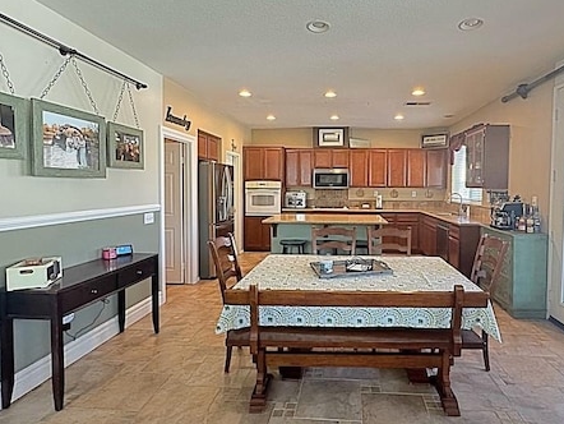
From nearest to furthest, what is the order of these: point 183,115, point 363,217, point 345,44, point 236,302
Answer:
point 236,302 → point 345,44 → point 183,115 → point 363,217

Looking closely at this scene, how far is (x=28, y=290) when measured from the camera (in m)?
2.90

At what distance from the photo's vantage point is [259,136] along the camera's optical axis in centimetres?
980

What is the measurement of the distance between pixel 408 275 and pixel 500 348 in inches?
51.9

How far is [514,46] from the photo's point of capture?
3684 mm

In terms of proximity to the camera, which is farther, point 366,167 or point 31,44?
point 366,167

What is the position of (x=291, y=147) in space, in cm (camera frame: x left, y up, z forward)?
(-22, 137, 957)

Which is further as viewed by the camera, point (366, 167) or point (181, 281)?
point (366, 167)

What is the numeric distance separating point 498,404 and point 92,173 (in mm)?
3413

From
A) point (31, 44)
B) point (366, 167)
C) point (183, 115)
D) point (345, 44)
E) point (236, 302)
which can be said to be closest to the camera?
point (236, 302)

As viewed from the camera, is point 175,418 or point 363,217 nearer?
point 175,418

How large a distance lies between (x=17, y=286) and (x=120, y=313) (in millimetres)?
1575

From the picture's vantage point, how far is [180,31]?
3625 mm

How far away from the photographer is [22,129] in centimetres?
302

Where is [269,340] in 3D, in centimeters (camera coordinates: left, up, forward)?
(6, -75, 269)

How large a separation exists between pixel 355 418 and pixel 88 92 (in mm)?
3180

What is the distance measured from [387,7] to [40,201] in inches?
107

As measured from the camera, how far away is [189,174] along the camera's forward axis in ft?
20.6

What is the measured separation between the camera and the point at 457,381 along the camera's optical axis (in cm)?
309

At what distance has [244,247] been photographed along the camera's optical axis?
9.22 m

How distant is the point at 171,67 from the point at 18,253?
251 cm

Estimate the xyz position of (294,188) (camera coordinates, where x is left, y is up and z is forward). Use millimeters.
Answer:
(-277, 508, 9596)

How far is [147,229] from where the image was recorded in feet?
16.1
